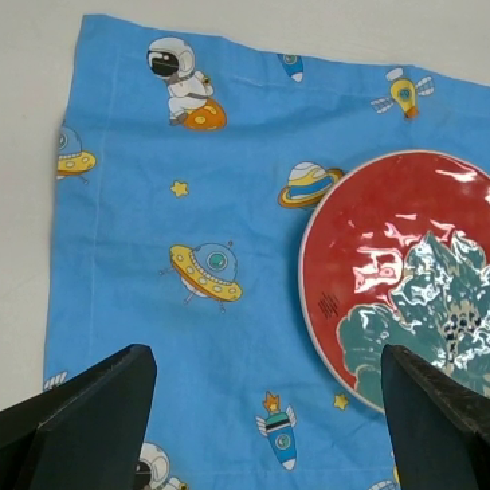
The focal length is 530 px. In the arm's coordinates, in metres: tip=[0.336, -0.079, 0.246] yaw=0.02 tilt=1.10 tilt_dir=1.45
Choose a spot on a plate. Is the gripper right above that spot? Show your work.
Plate: pixel (423, 277)
Where the gripper would land: (194, 382)
Error right in the picture ≈ 0.179 m
Error up in the picture ≈ 0.081 m
Picture right, in the arm's axes = (cos(yaw), sin(yaw)) = (cos(0.02), sin(0.02)) = (1.000, 0.020)
Picture up, in the arm's axes = (-sin(yaw), cos(yaw)) = (-0.020, 1.000)
Move = error right × picture right + error up × picture up = 0.179 × (1.000, 0.020) + 0.081 × (-0.020, 1.000) = (0.177, 0.085) m
Goal = tip + move = (0.336, -0.079) + (0.177, 0.085) = (0.513, 0.006) m
Distance to move = √(0.177² + 0.085²) = 0.196 m
Lined up (within 0.02 m)? 0.196 ≥ 0.02, so no
